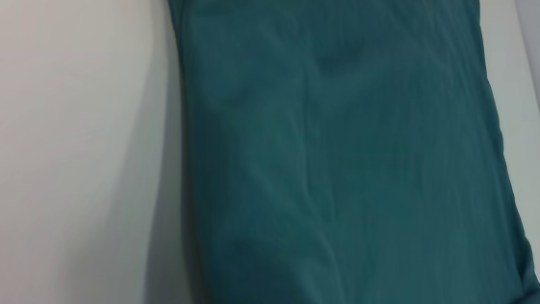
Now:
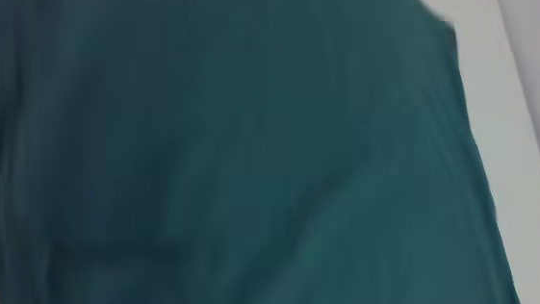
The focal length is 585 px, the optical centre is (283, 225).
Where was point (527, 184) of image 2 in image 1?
out of view
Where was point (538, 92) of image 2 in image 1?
out of view
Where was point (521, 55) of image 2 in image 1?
out of view
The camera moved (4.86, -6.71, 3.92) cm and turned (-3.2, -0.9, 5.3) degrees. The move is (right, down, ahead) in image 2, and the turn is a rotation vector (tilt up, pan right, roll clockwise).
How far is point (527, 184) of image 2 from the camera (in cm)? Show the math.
Match in image 1: out of view, so can't triangulate
Depth ≈ 81.6 cm
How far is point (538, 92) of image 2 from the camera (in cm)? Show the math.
Match in image 1: out of view, so can't triangulate
Depth ≈ 98.5 cm
